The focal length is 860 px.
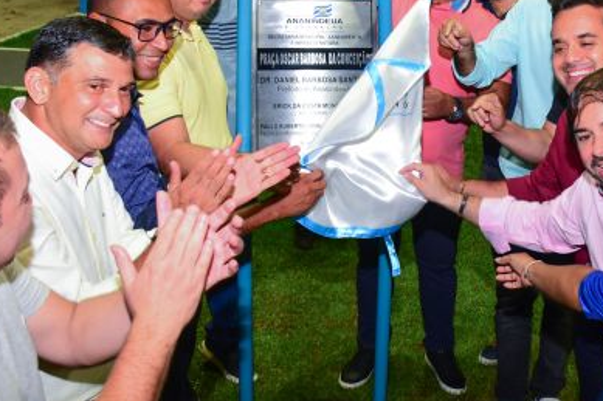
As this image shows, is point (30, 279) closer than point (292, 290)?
Yes

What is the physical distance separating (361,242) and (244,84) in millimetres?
1124

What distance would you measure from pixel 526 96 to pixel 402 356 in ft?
6.03

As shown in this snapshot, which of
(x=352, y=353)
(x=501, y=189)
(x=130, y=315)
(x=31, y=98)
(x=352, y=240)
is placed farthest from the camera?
(x=352, y=240)

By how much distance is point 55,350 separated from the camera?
258 centimetres

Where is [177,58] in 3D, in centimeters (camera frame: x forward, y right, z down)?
(370, -52, -61)

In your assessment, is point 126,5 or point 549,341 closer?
point 126,5

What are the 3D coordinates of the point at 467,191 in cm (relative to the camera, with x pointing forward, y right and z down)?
(374, 73, -4)

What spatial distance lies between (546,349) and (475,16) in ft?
6.14

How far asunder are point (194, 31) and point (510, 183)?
5.25 feet

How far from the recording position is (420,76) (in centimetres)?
372

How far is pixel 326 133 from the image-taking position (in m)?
3.67

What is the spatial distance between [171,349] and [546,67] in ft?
9.11

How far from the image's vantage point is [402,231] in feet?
22.7

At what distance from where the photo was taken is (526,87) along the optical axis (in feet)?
14.0

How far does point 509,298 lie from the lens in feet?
14.1

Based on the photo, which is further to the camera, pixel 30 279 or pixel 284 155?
pixel 284 155

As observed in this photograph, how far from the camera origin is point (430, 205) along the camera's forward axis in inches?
178

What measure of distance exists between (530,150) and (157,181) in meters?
1.72

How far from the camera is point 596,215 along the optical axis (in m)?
3.00

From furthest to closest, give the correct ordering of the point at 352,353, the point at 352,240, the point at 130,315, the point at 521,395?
the point at 352,240 → the point at 352,353 → the point at 521,395 → the point at 130,315

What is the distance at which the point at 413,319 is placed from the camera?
5.61 meters

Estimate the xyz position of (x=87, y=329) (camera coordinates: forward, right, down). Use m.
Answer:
(2.59, -0.60, 0.37)
